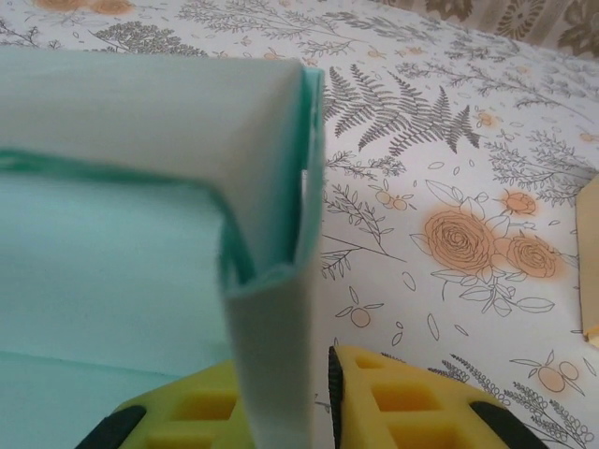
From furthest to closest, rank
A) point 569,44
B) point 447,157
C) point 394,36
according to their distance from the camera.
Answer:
point 569,44, point 394,36, point 447,157

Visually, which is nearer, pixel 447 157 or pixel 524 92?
pixel 447 157

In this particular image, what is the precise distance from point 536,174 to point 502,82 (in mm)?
107

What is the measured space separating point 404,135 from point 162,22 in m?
0.222

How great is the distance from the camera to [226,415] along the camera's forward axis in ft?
0.232

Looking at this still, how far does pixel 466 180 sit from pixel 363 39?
0.561ft

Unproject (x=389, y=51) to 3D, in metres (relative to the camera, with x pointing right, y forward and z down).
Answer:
(0.076, 0.315, -0.150)

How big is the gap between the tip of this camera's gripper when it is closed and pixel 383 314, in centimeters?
8.8

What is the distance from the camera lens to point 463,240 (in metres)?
0.204

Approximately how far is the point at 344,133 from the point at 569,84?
22.7cm

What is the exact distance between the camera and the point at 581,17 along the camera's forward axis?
35.7 cm

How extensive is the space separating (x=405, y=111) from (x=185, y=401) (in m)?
0.252

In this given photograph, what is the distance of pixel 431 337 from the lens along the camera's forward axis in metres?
0.169

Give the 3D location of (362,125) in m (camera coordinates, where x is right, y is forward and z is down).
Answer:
(0.042, 0.253, -0.068)

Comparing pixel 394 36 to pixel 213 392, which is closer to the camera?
pixel 213 392

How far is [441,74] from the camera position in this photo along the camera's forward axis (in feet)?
0.997

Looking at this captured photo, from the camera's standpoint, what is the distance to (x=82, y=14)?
297 millimetres

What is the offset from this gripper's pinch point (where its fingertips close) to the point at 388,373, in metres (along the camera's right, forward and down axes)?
(0.016, -0.020, -0.005)

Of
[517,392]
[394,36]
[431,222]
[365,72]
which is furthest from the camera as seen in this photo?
[394,36]

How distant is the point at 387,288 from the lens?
0.596 feet

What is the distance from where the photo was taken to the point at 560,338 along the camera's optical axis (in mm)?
176

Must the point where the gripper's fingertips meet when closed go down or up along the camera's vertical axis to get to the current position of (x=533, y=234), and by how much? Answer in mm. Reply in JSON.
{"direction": "up", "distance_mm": 30}

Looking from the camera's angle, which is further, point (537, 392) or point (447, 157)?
point (447, 157)

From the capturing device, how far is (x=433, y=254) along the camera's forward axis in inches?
7.72

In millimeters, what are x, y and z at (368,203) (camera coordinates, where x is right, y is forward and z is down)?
(38, 212, -12)

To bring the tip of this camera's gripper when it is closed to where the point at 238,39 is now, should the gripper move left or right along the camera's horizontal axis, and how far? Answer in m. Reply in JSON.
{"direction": "left", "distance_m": 0.054}
